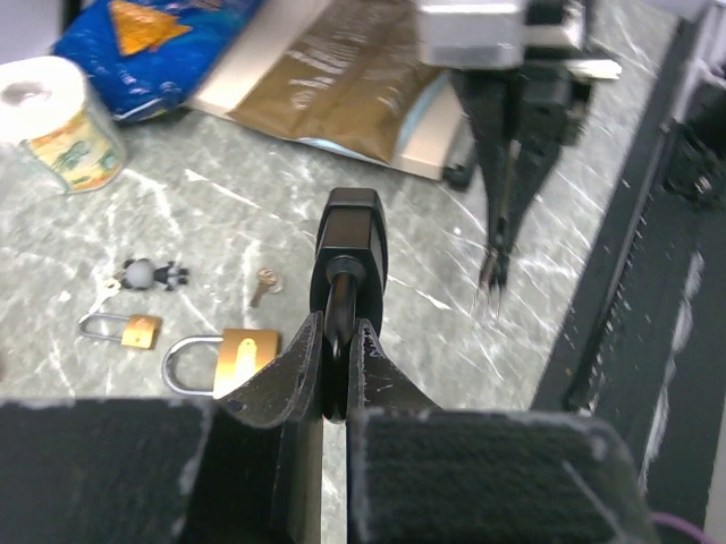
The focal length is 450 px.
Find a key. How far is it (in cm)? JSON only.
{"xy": [268, 278], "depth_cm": 44.0}
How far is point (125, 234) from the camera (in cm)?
45.5
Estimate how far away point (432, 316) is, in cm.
43.3
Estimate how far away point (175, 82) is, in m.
0.472
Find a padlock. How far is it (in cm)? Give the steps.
Pixel: (142, 328)
Edges: (119, 315), (119, 342)
Apparent span = 342 − 315 = 27 px
Physical span ≈ 2.6 cm
Distance from the camera = focal length × physical span / apparent span = 450 × 2.6 / 27 = 43.3 cm
